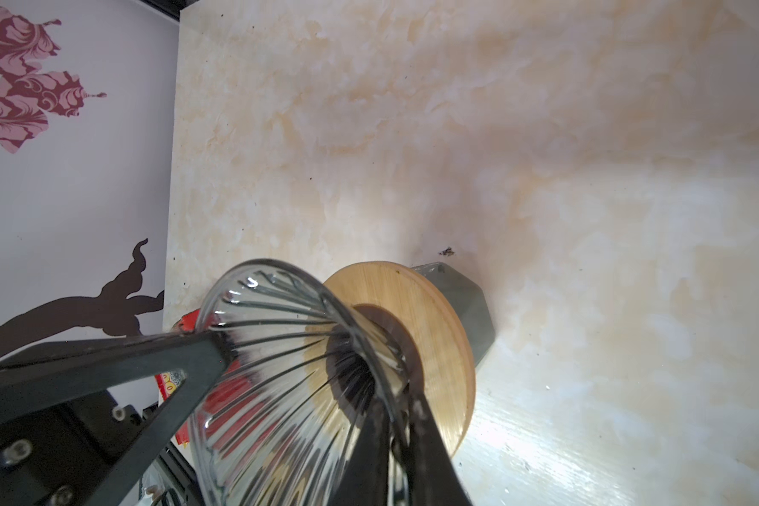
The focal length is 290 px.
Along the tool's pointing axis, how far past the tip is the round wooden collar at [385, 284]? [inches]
2
